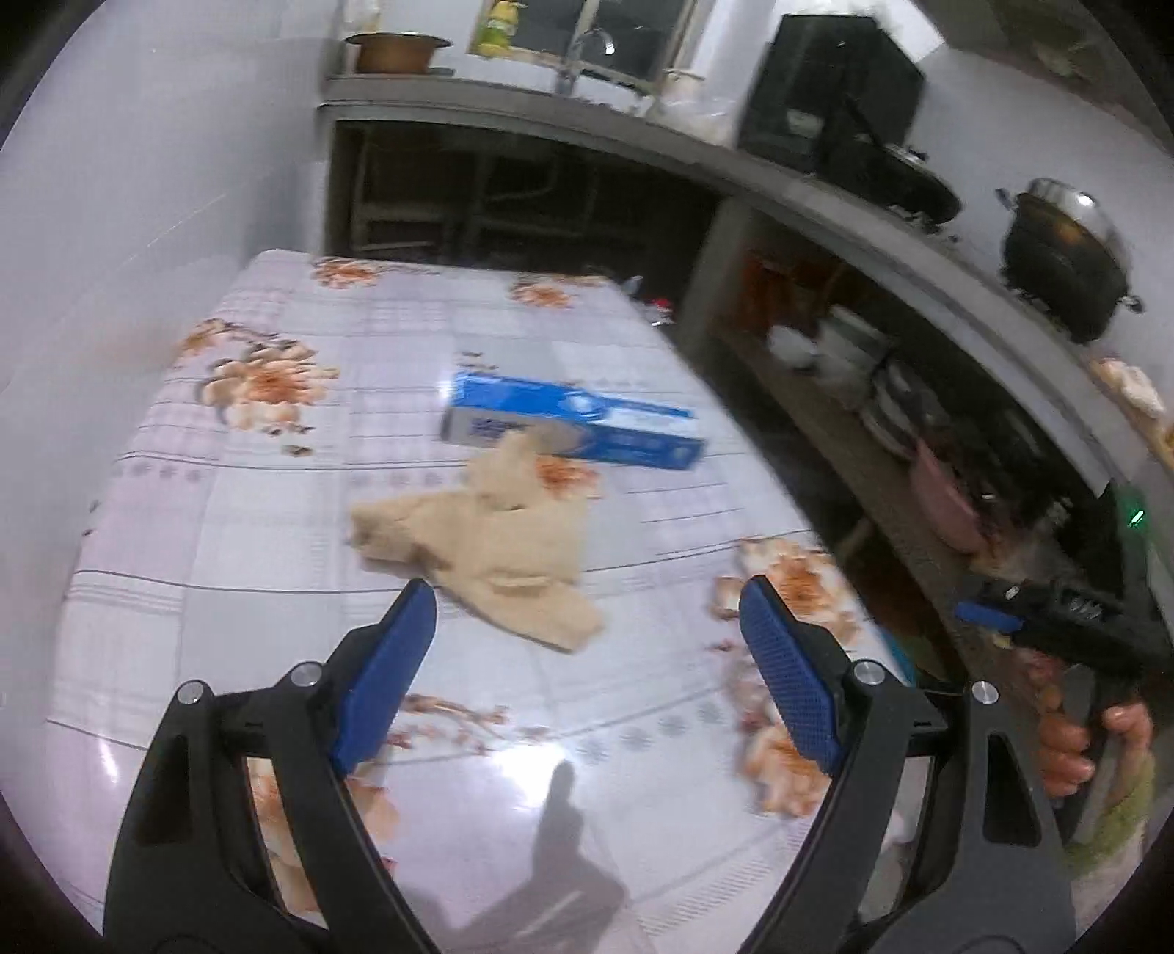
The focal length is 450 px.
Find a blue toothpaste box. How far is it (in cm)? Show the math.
Location: (572, 422)
Edges: (449, 405), (701, 438)
Apparent size = √((701 - 449)² + (438 - 405)²) = 254 px
Actual size ≈ 19.6 cm
Distance = focal length × actual size / apparent size = 450 × 19.6 / 254 = 34.7 cm
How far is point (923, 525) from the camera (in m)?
0.63
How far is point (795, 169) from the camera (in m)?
0.93
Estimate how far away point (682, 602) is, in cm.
27.6
